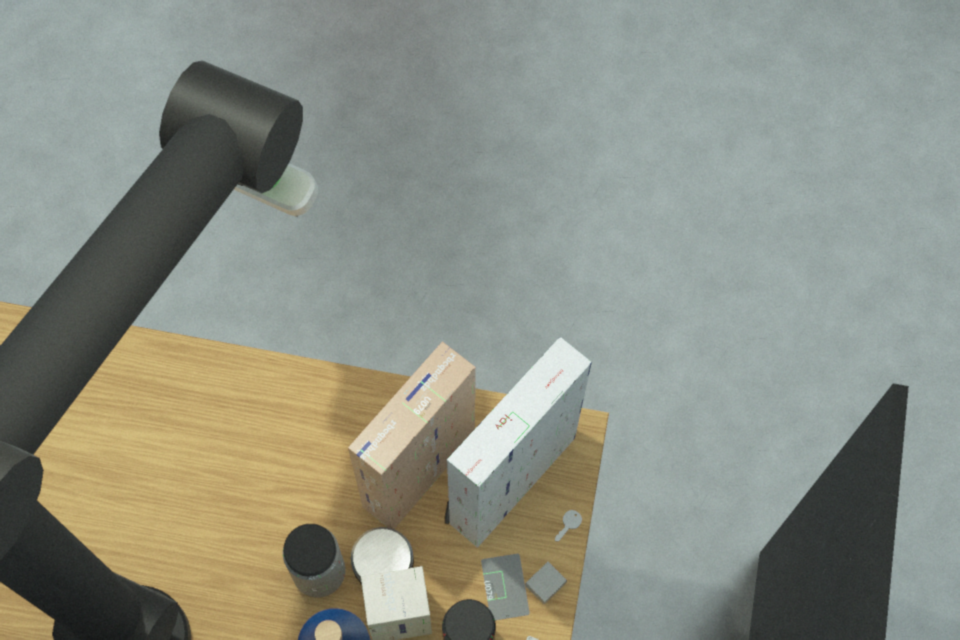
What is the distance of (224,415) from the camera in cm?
218.1

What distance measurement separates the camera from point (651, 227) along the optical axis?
301.9cm

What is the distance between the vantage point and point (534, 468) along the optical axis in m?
2.06

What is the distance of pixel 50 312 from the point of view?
1.40 meters

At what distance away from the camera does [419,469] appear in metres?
2.01

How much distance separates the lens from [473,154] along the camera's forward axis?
3.08 m

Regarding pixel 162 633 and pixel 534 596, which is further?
pixel 534 596

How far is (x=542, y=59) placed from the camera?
315.8 centimetres

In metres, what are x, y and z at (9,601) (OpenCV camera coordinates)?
(-0.641, 0.383, 2.080)

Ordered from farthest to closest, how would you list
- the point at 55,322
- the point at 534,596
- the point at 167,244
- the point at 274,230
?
the point at 274,230 > the point at 534,596 > the point at 167,244 > the point at 55,322

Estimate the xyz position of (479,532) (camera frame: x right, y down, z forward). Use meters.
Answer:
(-0.001, 0.284, 2.040)

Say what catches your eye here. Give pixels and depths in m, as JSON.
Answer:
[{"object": "can", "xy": [381, 552], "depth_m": 2.074}, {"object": "card", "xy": [505, 586], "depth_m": 2.093}]

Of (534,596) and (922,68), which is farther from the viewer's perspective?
(922,68)

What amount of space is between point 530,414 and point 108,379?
691mm

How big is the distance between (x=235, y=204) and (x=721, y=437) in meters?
1.05

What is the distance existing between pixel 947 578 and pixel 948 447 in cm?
24.9

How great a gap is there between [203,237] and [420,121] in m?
0.50

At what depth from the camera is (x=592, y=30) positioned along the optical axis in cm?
318.5
